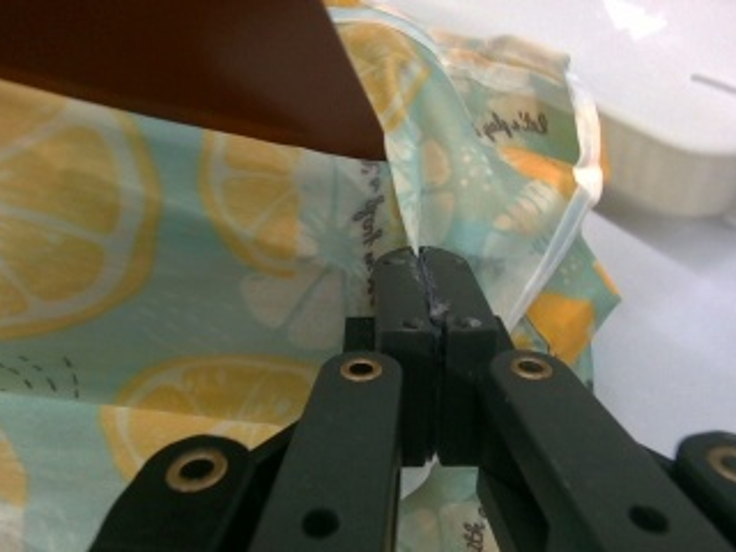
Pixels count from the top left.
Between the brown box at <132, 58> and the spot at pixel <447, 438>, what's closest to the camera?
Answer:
the spot at pixel <447, 438>
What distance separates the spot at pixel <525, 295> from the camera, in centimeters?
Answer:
11.1 centimeters
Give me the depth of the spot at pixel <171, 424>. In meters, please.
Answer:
0.115 meters
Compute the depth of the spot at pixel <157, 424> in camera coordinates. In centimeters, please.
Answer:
11.4 centimeters
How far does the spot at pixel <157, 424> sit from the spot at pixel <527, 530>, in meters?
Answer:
0.084 meters
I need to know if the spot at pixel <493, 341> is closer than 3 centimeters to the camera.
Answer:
no
